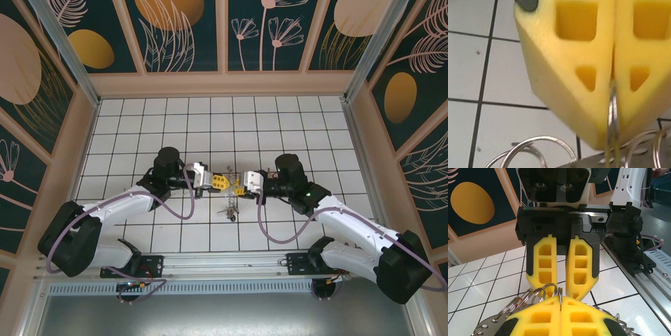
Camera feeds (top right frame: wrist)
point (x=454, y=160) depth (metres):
0.285
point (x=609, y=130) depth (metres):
0.074
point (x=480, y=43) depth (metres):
0.389
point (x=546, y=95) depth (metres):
0.091
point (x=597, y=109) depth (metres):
0.074
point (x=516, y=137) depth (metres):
0.313
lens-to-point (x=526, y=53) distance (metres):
0.088
